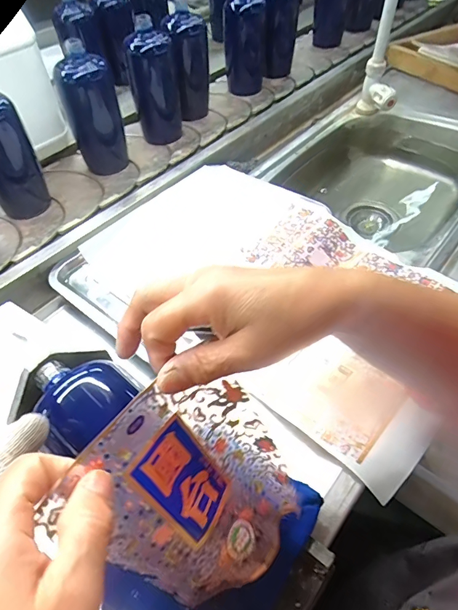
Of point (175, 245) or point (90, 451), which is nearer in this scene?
point (90, 451)

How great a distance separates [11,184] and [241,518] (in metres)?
0.563

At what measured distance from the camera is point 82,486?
0.194m

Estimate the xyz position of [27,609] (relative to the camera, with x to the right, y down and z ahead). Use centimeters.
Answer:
(-7.3, 11.1, 14.6)

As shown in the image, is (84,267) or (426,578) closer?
(426,578)

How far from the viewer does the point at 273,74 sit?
36.72 inches

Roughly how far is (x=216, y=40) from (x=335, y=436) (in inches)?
44.72

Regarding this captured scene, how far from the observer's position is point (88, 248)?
570 millimetres

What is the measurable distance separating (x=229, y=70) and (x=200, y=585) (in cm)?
91.4

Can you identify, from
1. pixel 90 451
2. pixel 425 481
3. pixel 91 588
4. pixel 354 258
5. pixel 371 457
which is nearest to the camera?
pixel 91 588

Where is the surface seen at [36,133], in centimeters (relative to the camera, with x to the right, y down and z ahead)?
(-32.9, -29.4, 68.6)

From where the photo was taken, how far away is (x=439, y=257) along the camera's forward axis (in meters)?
0.529

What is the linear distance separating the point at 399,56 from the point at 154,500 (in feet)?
3.855

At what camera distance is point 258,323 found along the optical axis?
0.704 ft

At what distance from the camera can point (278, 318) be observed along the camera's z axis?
21.5 centimetres

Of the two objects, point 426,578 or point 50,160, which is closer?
point 426,578

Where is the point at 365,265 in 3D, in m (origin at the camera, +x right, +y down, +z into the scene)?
(0.181, -0.052, 0.532)

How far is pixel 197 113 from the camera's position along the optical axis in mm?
811

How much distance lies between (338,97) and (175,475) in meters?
1.013

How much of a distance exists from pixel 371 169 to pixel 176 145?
399 millimetres

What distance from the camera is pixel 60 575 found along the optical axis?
0.156m

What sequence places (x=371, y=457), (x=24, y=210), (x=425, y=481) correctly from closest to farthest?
(x=371, y=457)
(x=24, y=210)
(x=425, y=481)

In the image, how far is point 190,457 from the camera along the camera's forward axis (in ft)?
0.803
